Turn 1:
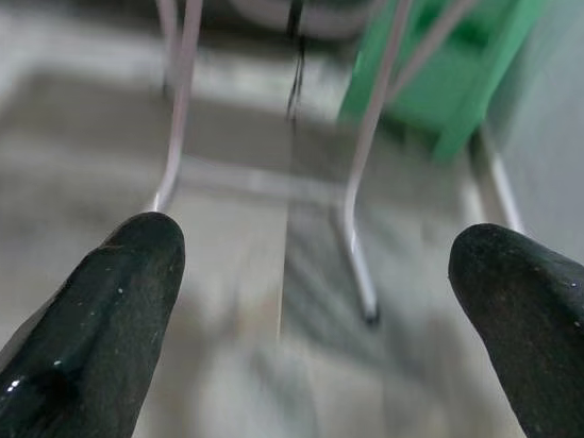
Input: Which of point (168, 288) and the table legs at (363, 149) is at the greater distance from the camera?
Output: For point (168, 288) versus the table legs at (363, 149), the deeper object is the table legs at (363, 149).
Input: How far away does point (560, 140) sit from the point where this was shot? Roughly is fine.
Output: The z-distance from the camera to point (560, 140) is 86 cm.
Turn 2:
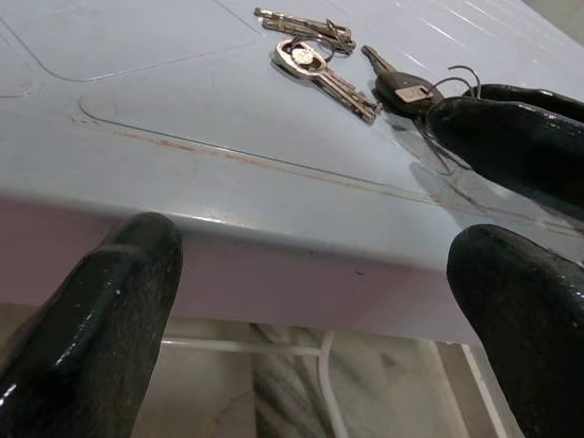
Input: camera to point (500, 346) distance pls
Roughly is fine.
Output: Relative to the camera, point (500, 346) sits at a depth of 8 cm.
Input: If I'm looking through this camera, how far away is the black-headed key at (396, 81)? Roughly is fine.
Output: The black-headed key at (396, 81) appears at a camera distance of 21 cm.
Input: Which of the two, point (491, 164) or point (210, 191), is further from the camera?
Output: Out of point (491, 164) and point (210, 191), the one further from the camera is point (491, 164).
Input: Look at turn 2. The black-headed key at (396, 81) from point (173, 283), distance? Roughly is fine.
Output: distance from the black-headed key at (396, 81) to point (173, 283) is roughly 16 cm
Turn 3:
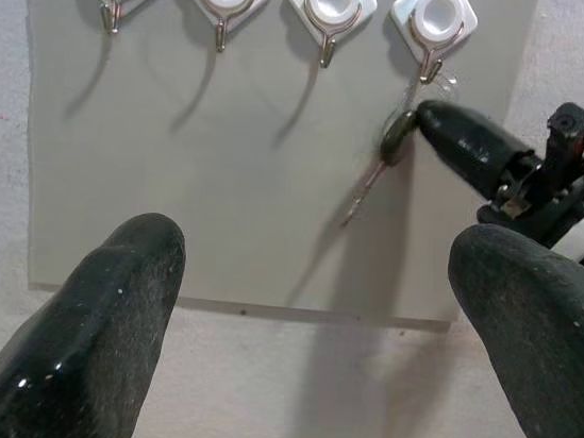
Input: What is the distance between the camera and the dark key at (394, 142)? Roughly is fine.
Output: The dark key at (394, 142) is at a depth of 27 cm.
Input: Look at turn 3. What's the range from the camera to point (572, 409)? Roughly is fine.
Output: In camera coordinates, point (572, 409) has a depth of 6 cm.
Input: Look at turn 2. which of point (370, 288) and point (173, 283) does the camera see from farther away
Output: Of the pair point (370, 288) and point (173, 283), the one farther out is point (370, 288).
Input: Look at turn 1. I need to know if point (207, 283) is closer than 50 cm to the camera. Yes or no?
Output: no
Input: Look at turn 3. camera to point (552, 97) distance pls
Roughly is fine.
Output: The range from the camera to point (552, 97) is 28 cm.
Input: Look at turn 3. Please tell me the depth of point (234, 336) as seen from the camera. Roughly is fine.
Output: The camera sees point (234, 336) at a depth of 32 cm.
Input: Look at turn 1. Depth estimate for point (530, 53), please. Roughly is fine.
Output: The z-distance from the camera to point (530, 53) is 98 cm.
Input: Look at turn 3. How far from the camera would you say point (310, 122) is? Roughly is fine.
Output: Measured from the camera, point (310, 122) is 27 cm away.
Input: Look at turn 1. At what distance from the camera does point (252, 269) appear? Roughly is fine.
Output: The camera is separated from point (252, 269) by 85 cm.
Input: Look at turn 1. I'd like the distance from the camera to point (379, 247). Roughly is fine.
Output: In camera coordinates, point (379, 247) has a depth of 93 cm.
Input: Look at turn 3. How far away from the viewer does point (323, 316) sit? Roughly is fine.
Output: The picture puts point (323, 316) at a depth of 32 cm.
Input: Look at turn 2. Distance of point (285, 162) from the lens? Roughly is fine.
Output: Point (285, 162) has a depth from the camera of 14 cm.
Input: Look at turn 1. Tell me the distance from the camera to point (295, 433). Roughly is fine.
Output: The depth of point (295, 433) is 72 cm.
